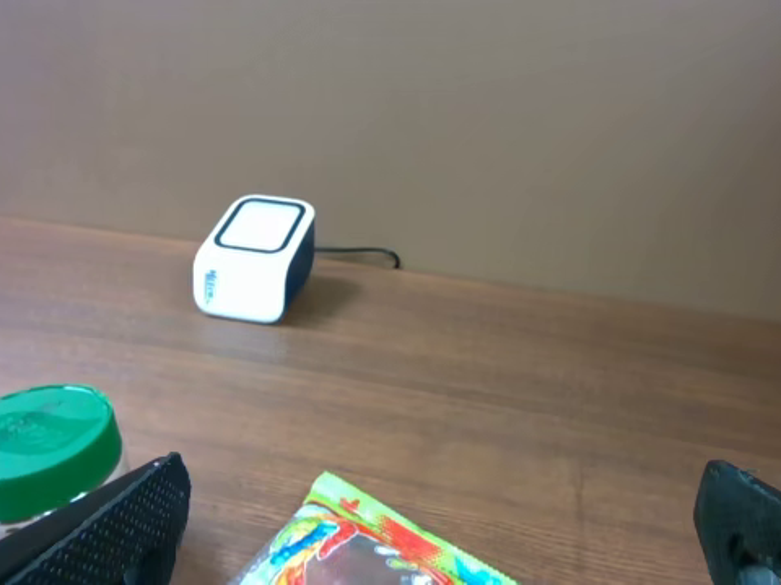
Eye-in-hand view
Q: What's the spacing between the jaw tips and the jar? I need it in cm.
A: 22
